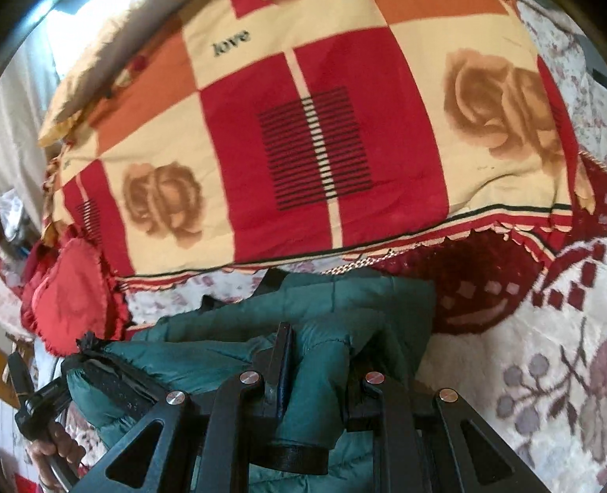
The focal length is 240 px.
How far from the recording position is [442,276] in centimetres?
25.2

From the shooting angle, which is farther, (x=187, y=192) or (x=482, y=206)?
(x=187, y=192)

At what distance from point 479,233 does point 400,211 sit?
0.345 ft

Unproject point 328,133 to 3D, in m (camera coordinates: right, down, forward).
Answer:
(0.029, -0.135, 0.266)

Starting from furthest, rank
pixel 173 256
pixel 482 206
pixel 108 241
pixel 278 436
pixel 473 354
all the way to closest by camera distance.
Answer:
pixel 108 241
pixel 173 256
pixel 482 206
pixel 473 354
pixel 278 436

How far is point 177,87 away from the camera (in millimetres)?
265

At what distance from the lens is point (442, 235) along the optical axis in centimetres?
26.0

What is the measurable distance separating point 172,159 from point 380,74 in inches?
12.29

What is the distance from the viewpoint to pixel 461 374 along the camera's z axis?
163mm

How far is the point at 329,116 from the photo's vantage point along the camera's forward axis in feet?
0.851

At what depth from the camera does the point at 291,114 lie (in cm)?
26.9

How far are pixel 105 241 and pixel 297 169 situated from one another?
1.526 ft

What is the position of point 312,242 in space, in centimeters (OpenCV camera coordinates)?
(1.1, -0.5, 30.4)

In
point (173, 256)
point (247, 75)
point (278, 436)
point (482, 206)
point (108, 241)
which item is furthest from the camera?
point (108, 241)

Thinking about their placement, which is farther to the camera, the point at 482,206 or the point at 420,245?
the point at 420,245

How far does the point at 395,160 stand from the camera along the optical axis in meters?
0.252

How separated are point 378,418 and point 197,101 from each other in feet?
1.248

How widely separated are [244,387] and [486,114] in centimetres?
33.0

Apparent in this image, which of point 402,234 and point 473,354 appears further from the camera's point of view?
point 402,234

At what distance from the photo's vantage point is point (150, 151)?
31.9 cm

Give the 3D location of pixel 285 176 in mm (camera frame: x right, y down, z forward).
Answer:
(-22, -87, 293)

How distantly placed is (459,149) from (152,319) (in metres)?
0.650

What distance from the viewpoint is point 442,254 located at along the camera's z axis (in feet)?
0.854
